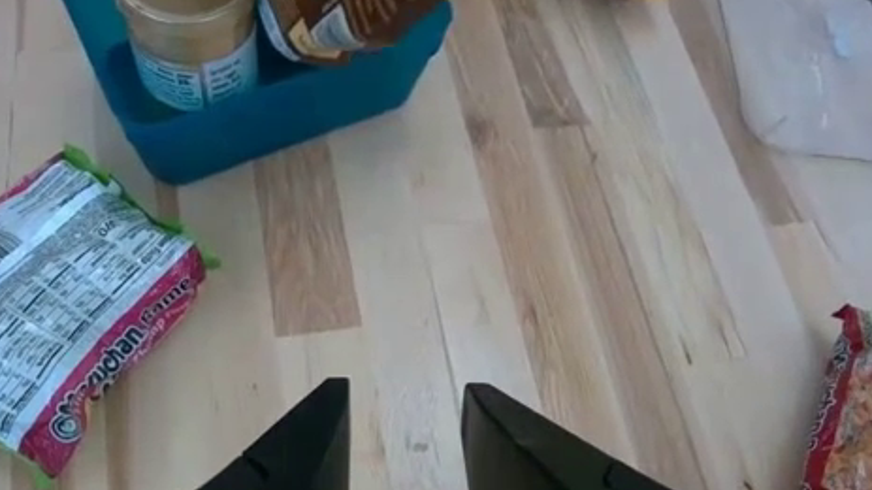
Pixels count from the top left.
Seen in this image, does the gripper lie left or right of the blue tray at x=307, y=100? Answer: right
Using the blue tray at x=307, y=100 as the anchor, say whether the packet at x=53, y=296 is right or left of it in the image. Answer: left
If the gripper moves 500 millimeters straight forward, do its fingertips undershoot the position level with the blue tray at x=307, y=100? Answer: no
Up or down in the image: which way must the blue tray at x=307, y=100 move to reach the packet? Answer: down
